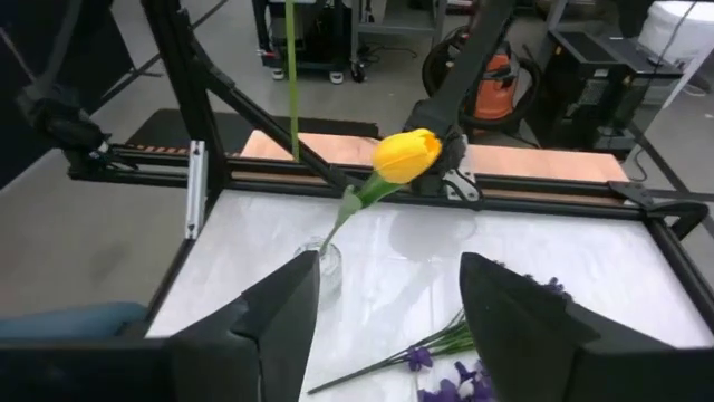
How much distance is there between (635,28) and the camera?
2528 millimetres

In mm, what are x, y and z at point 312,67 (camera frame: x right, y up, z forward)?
(-342, 1004, 2666)

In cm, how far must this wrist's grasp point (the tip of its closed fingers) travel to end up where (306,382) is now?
36.1

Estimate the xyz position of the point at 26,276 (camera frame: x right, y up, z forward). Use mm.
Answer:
(-1388, -306, 1484)

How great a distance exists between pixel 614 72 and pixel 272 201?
6.586ft

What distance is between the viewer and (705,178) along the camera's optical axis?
78.41 inches

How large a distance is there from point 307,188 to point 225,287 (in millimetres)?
212

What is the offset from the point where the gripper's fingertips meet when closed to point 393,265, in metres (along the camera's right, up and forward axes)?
(0.040, -0.073, 0.417)

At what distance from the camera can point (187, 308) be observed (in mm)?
470

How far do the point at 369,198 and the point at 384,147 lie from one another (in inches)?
2.67

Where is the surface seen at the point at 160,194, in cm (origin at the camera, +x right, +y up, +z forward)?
(-101.8, 4.1, 183.0)

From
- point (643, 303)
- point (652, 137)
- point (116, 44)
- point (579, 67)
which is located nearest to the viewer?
point (643, 303)

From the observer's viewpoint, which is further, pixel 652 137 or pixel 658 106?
pixel 652 137

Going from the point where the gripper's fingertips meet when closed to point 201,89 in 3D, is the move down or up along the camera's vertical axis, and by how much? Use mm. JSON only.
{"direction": "up", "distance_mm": 178}

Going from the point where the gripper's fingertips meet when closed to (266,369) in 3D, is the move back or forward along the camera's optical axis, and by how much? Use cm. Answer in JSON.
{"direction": "back", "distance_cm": 4.9}

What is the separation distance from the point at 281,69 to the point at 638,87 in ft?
7.294

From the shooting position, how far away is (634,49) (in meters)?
1.943

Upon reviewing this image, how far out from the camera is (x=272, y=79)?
2655 millimetres

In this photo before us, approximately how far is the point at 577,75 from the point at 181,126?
2310 mm

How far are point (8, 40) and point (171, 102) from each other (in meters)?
0.854

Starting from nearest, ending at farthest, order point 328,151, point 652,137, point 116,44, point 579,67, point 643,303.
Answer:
1. point 643,303
2. point 328,151
3. point 579,67
4. point 652,137
5. point 116,44

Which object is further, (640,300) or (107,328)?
(107,328)

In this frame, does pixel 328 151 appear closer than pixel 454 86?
No

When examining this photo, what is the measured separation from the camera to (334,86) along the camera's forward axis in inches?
103.97

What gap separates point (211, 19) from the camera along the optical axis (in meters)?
3.520

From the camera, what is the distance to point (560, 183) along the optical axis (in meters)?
0.633

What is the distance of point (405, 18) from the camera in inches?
104.85
